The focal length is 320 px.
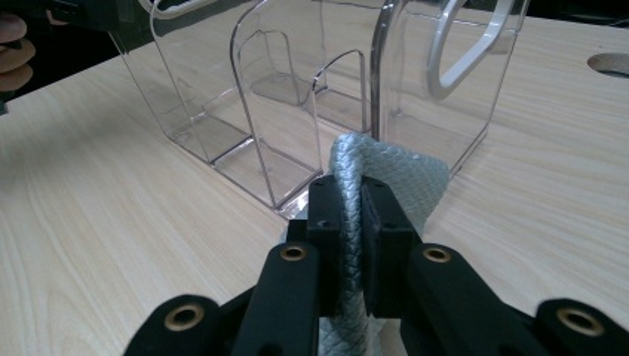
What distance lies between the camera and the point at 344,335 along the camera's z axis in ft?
0.264

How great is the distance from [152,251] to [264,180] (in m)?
0.091

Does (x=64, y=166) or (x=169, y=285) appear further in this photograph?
(x=64, y=166)

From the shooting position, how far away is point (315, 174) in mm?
246

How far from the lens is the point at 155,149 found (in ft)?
0.977

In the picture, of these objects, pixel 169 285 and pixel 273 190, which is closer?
pixel 169 285

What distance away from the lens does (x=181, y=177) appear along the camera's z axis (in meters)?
0.264

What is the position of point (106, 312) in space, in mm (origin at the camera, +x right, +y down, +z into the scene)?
(-121, 79, 187)

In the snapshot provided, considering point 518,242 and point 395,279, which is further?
point 518,242

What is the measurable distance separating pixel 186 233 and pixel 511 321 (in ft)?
0.687

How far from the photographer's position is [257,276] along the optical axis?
7.49 inches

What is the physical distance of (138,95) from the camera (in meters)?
0.381

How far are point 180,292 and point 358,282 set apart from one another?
0.144 meters

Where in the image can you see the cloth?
[386,178]

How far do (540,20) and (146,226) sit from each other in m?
0.474

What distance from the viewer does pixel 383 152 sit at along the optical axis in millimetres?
114

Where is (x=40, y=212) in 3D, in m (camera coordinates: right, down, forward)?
(-0.219, 0.028, 0.256)

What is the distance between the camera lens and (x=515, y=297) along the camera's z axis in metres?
0.162
